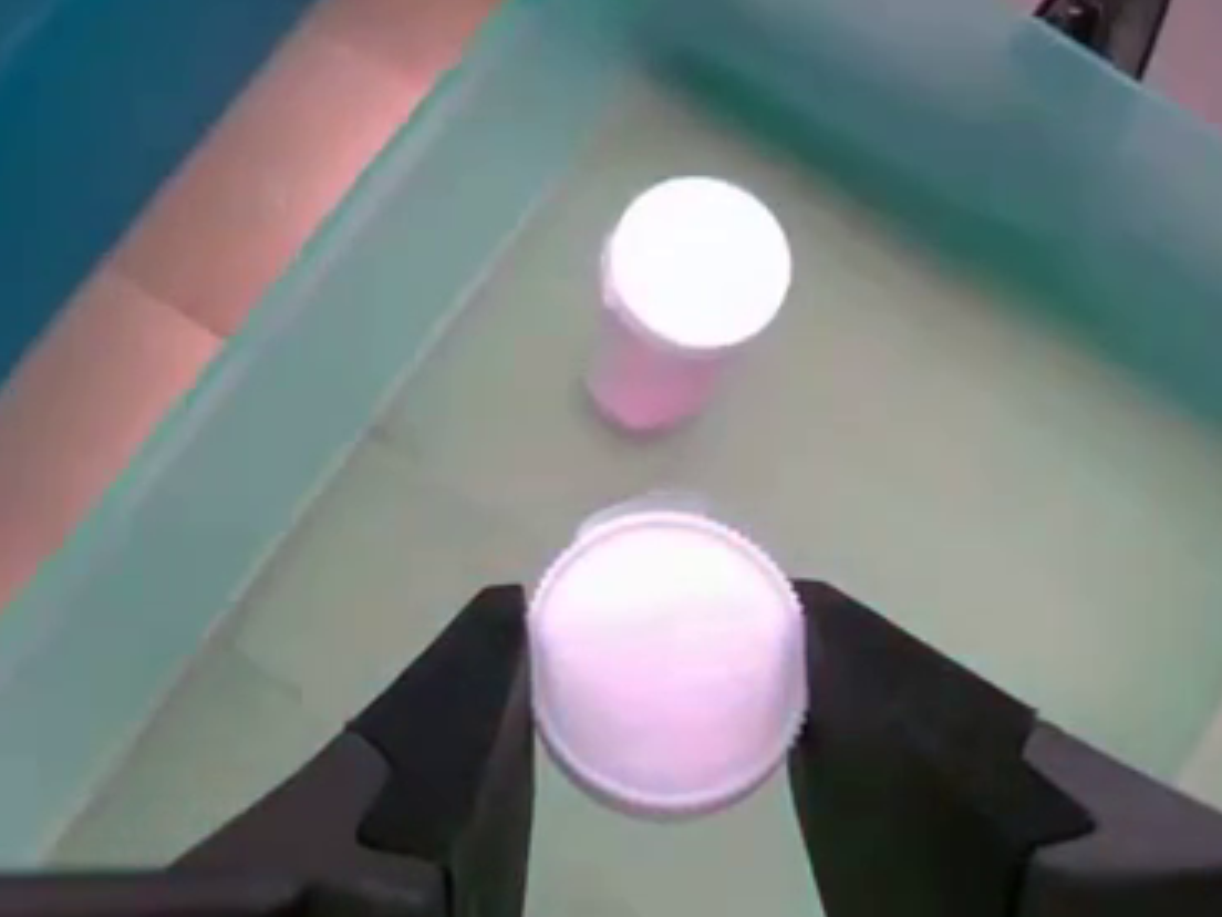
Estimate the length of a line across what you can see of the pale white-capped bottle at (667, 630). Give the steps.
Actual size ≈ 2.6 cm
Edges: (667, 513), (667, 812)
Size in the image = 812 − 513 = 299 px
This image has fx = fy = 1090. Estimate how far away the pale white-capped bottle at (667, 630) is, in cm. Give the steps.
Depth = focal length × actual size ÷ size in the image = 1090 × 2.6 ÷ 299 = 9.5 cm
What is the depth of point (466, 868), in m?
0.062
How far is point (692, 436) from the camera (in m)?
0.214
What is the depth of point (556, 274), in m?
0.220
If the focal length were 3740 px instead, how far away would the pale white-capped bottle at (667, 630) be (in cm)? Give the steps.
Depth = focal length × actual size ÷ size in the image = 3740 × 2.6 ÷ 299 = 32.5 cm
